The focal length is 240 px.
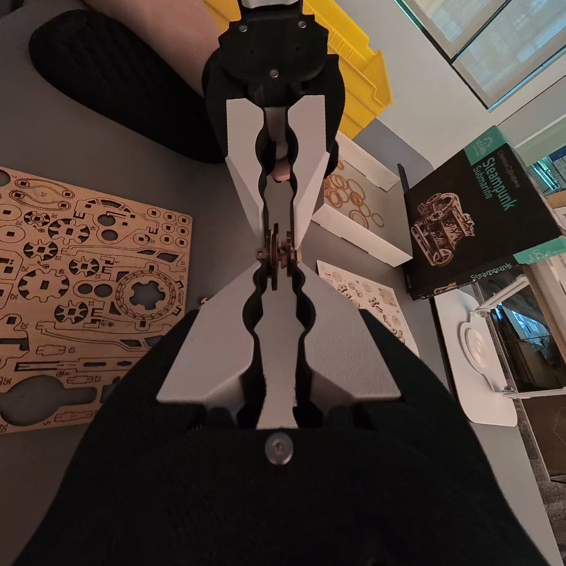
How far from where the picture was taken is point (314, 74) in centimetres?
15.6

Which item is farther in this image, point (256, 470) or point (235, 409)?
point (235, 409)

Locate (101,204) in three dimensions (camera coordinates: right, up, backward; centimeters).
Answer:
(-14.4, 6.2, -18.9)

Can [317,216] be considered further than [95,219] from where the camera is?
Yes

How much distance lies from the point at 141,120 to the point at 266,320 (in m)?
0.225

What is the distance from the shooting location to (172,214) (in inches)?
8.53

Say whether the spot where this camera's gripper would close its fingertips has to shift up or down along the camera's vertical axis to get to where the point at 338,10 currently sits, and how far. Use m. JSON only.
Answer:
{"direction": "up", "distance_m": 0.463}

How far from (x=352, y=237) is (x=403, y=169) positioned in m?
0.357

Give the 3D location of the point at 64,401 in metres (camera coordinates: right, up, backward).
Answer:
(-0.128, -0.069, -0.139)

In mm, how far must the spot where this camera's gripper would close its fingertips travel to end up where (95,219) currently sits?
150

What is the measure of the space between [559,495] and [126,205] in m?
3.093

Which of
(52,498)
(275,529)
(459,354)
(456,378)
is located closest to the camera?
(275,529)

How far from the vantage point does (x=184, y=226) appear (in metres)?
0.219

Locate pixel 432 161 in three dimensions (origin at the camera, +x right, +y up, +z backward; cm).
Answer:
(184.8, 150.9, -294.0)

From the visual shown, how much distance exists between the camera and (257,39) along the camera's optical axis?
16.0 cm

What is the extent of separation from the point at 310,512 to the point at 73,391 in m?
0.167

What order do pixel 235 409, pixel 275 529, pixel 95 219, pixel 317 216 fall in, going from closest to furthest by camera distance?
pixel 275 529
pixel 235 409
pixel 95 219
pixel 317 216

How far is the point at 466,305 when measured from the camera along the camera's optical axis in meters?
0.451

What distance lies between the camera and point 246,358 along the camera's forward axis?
75 millimetres

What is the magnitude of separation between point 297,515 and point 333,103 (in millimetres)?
198

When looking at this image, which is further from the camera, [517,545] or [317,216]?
[317,216]

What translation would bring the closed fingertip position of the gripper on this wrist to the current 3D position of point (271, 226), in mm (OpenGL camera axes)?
(-11, 52, -124)

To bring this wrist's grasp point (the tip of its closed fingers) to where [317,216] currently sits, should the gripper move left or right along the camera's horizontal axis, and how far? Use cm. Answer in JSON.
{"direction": "right", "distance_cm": 4.6}

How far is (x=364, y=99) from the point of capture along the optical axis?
356 millimetres

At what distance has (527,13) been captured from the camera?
1922 millimetres

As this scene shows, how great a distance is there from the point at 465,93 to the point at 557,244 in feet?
10.410

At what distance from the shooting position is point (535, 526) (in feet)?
1.034
